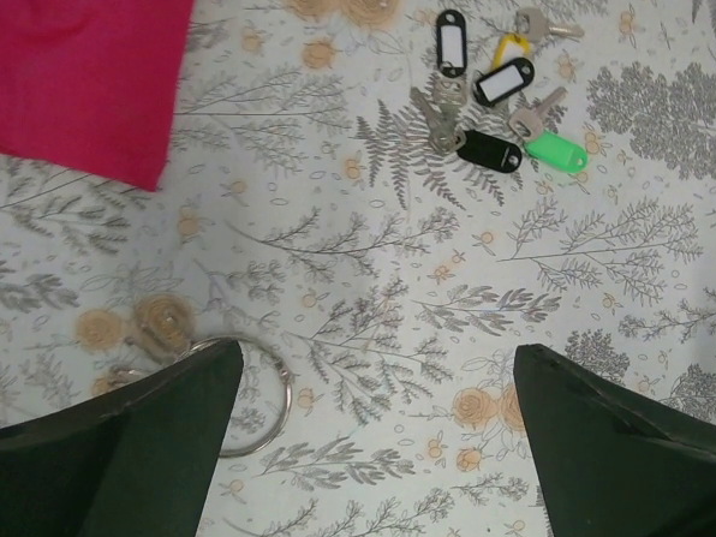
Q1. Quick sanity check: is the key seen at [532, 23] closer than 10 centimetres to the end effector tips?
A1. no

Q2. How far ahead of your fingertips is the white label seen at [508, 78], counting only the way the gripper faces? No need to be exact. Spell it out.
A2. twenty-five centimetres

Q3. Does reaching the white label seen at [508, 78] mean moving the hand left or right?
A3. right

